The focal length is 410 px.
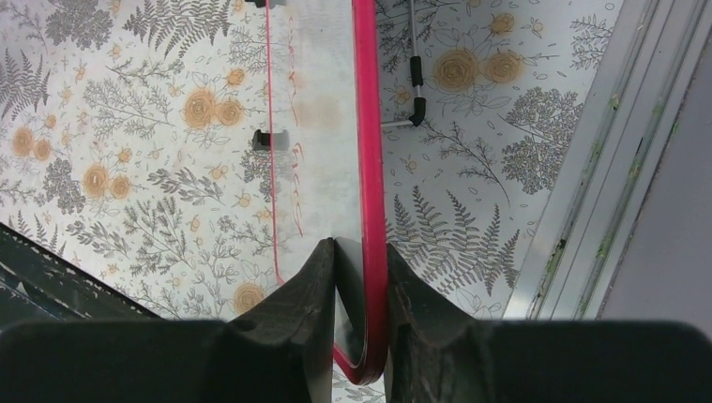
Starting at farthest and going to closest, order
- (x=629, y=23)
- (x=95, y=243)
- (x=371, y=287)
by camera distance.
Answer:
(x=95, y=243), (x=629, y=23), (x=371, y=287)

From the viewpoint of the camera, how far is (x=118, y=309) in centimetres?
47.7

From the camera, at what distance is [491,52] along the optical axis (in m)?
0.356

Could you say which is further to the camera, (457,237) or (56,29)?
(56,29)

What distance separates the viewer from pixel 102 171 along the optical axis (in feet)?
1.633

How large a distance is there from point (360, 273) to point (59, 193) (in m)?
0.559

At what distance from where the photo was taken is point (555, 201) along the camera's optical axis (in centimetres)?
33.7

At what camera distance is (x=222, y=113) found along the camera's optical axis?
1.457ft

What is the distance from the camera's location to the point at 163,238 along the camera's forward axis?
1.514ft

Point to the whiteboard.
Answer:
(321, 112)

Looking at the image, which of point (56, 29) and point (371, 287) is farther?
point (56, 29)

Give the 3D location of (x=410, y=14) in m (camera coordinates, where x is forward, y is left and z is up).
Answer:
(0.381, -0.051, 0.176)

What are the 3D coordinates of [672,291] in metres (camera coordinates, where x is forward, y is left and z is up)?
(0.339, -0.270, -0.077)

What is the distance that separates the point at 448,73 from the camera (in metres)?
0.367

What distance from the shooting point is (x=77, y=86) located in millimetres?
520

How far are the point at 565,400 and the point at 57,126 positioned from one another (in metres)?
0.649

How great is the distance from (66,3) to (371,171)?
627 mm
